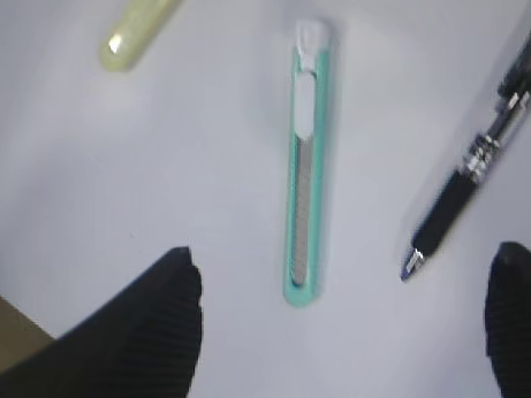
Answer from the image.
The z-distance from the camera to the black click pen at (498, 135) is 24 centimetres.
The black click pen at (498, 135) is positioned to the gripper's right.
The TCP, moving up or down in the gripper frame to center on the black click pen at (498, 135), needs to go 2 centimetres down.
